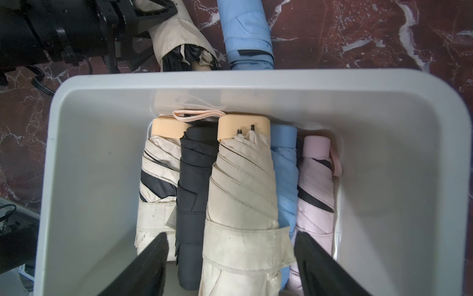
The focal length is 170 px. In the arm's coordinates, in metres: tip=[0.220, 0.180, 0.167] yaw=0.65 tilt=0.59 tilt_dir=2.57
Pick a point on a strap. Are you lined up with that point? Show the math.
Strap: at (243, 246)
Where the gripper would land: (244, 218)
Error right in the picture ≈ 0.000 m
Error up in the picture ≈ -0.019 m
Picture right, in the arm's axes = (cos(yaw), sin(yaw)) = (cos(0.65), sin(0.65)) = (0.796, 0.605)
Picture up, in the arm's axes = (-sin(yaw), cos(yaw)) = (-0.605, 0.796)
Move = error right · picture right + error up · picture up = 0.000 · (0.796, 0.605) + (-0.019) · (-0.605, 0.796) = (0.011, -0.015) m
Goal = tip + move = (0.220, 0.180) + (0.011, -0.015) = (0.231, 0.165) m
Length of the move = √(0.011² + (-0.015)²) = 0.019 m
Lined up (within 0.02 m)? 0.019 < 0.02, so yes
